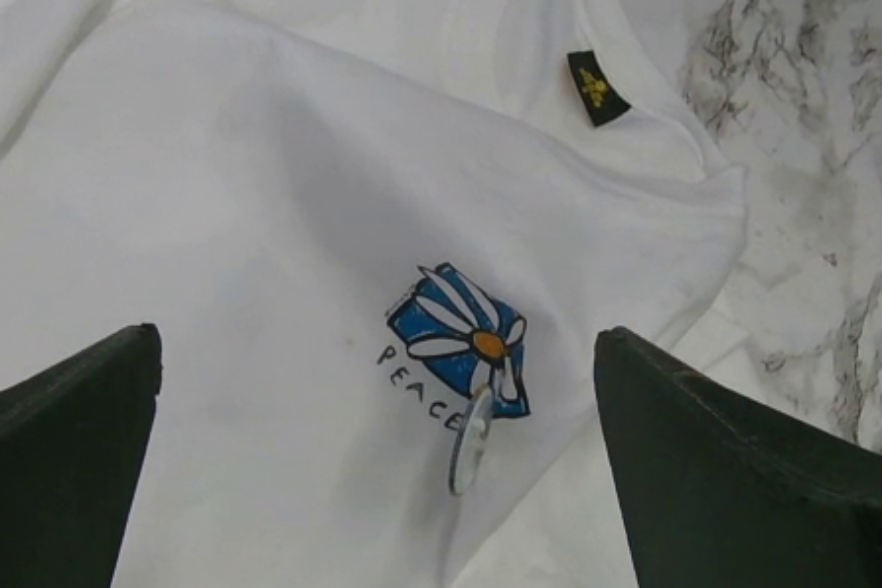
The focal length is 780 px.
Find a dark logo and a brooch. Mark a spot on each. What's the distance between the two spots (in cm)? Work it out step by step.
Dark logo: pixel (590, 87), depth ≈ 38.8 cm
Brooch: pixel (470, 444), depth ≈ 29.2 cm
Gap across the image ≈ 16.9 cm
Depth gap = 38.8 - 29.2 = 9.6 cm
Total distance = √(gap across the image² + depth gap²) = √(16.9² + 9.6²) = 19.4 cm
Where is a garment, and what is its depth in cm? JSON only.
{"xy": [168, 160], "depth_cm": 34.7}
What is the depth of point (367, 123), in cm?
31.7
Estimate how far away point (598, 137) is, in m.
0.386
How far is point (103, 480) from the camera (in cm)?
12.2
